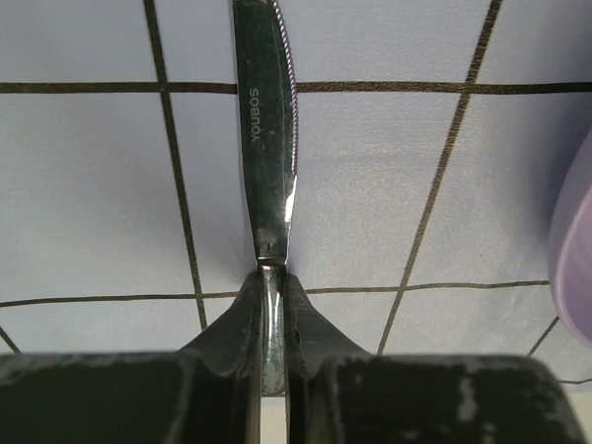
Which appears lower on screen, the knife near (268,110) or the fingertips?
the fingertips
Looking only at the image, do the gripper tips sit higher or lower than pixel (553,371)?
higher
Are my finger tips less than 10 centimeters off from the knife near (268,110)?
yes
